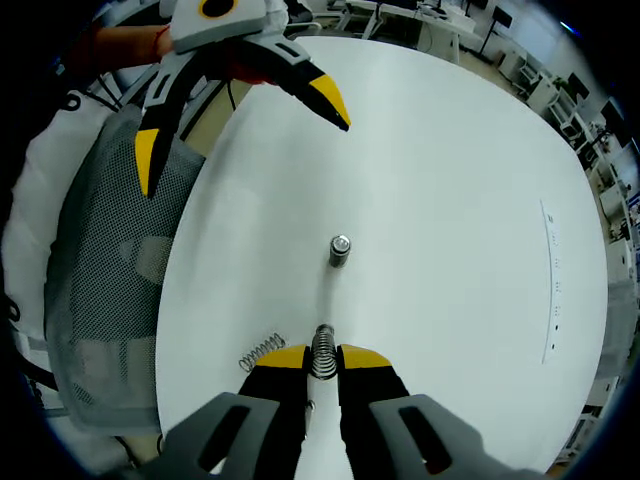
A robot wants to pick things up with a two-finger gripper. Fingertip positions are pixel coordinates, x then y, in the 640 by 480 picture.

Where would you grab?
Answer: [[317, 250], [359, 258]]

